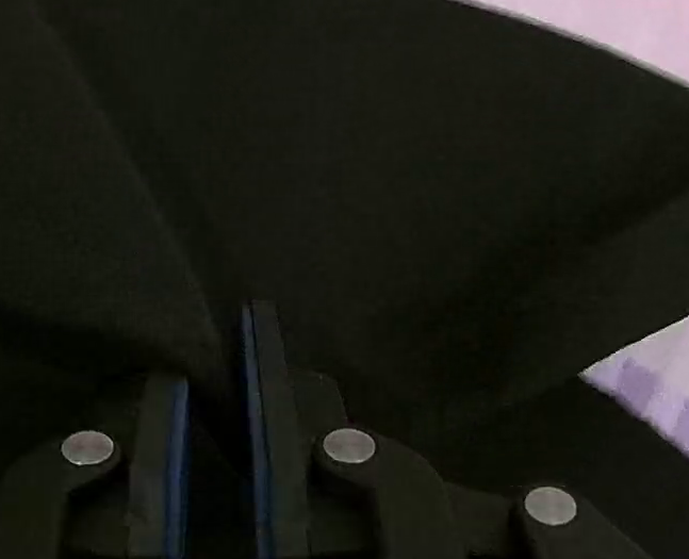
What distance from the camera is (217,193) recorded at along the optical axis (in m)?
0.154

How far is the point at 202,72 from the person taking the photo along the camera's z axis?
0.162 m

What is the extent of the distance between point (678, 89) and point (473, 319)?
0.362 ft

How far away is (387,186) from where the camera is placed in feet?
0.535

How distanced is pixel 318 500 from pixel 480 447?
0.274ft

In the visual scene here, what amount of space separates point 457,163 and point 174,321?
87mm

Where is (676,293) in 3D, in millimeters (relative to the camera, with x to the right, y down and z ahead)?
(85, 7, 154)

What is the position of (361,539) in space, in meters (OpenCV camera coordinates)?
(0.003, 0.030, 0.073)

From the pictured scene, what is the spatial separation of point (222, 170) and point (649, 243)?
0.358ft

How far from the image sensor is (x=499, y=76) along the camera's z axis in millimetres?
179

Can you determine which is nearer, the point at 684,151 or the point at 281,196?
the point at 281,196

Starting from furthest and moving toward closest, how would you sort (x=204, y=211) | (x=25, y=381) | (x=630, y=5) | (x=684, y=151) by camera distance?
(x=630, y=5), (x=684, y=151), (x=204, y=211), (x=25, y=381)

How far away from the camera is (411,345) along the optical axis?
0.501 ft

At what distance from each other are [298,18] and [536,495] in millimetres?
141

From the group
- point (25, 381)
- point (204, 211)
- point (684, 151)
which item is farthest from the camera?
point (684, 151)

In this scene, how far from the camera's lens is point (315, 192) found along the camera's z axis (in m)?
0.159

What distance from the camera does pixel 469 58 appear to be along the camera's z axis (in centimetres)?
17.8

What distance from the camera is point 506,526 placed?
0.077 m

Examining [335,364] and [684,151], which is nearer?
[335,364]

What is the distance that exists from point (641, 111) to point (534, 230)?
0.197 feet

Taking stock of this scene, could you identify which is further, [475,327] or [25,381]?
[475,327]

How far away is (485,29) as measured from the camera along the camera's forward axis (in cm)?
18.2

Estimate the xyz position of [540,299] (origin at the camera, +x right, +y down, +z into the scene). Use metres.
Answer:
(0.047, 0.006, 0.155)
